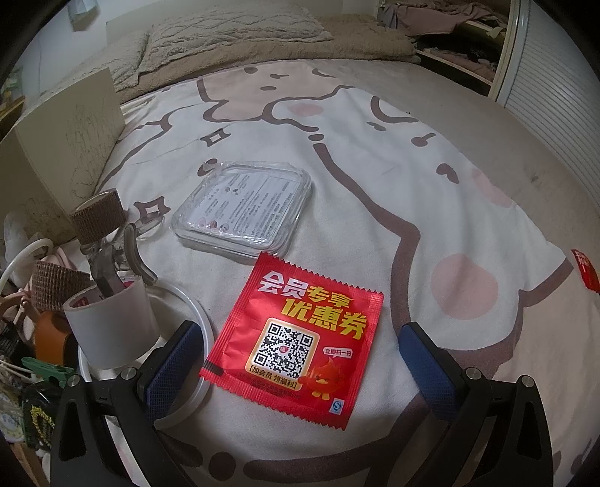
<question>Of the soft printed sheet near (375, 157) and the flat red foil sachet near (296, 337), which is a longer way from the camera?</question>
<answer>soft printed sheet</answer>
<question>Please verify whether the lens is less than 23 cm from the spot at pixel (459, 197). (yes/no)</question>
<answer>yes</answer>
<question>Check: the spot at pixel (266, 379) nearer than 11 cm to camera? (yes/no)</question>
<answer>yes</answer>
<question>From this vantage point, how far off is the spot at pixel (341, 327)? In cm, please. Just the number.</question>
<answer>9.5</answer>
<question>what is distance between the flat red foil sachet near (296, 337) and the soft printed sheet near (375, 157)
In cm, please. Just the number.</question>
<answer>15.3</answer>
<question>Which of the spot at pixel (134, 311) or the spot at pixel (176, 230) is the shorter distance from the camera?</question>
<answer>spot at pixel (134, 311)</answer>
